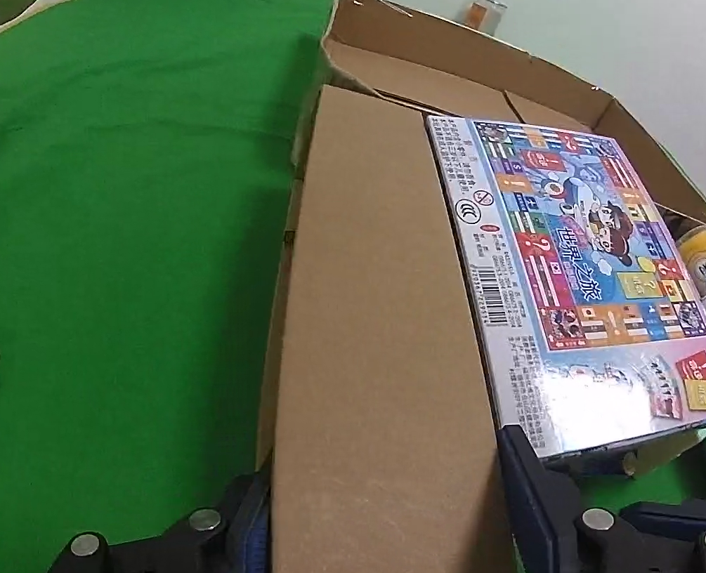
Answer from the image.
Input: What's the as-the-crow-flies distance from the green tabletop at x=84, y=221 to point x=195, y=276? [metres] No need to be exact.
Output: 0.10 m
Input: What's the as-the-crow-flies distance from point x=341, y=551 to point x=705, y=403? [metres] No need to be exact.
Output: 0.16 m
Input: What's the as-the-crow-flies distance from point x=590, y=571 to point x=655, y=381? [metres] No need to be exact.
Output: 0.11 m
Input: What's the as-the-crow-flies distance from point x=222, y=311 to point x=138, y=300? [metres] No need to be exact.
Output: 0.05 m
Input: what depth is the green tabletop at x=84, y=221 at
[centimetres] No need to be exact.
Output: 25 cm
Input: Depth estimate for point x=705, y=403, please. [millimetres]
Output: 131 mm
